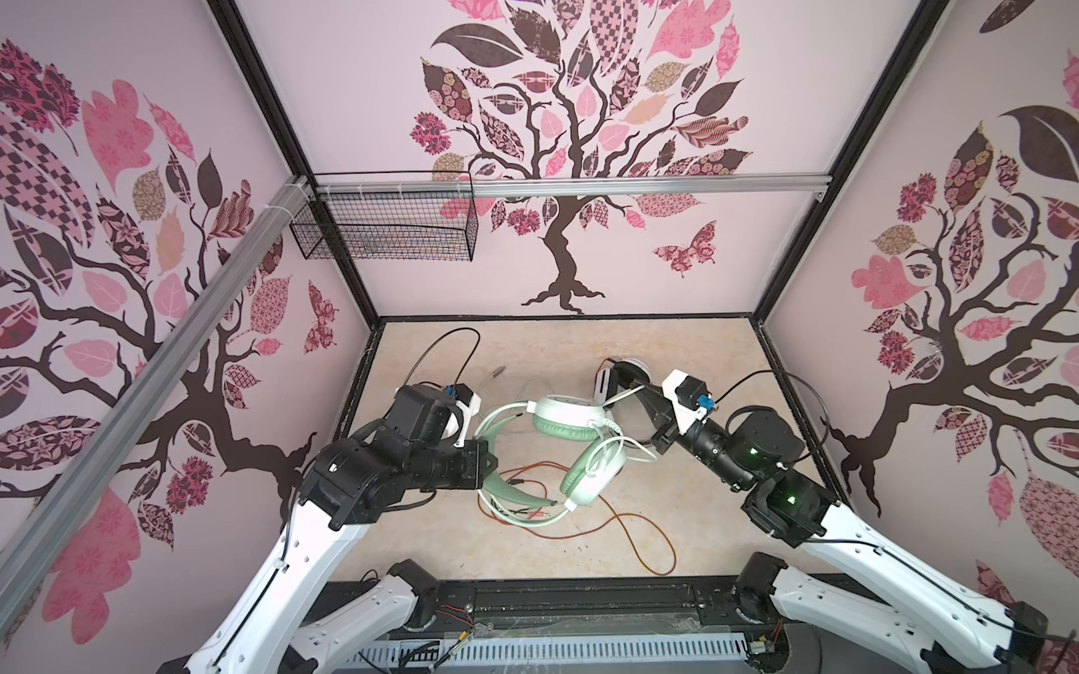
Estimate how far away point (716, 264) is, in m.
1.16
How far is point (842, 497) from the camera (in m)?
0.94
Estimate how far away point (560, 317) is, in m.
1.26
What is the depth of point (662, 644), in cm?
72.3
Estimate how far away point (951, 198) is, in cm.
68.4
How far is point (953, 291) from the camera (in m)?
0.68
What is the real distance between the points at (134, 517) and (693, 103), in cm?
115.6
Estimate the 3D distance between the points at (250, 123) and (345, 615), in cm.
86.6
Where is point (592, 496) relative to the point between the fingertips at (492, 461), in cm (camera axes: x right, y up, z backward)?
14.7, -1.1, 13.0
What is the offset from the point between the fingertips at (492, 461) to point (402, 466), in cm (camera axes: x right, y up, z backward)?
-7.1, 4.7, 20.3
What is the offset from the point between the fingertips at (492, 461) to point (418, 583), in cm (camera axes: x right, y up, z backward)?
-11.8, -19.4, 0.3
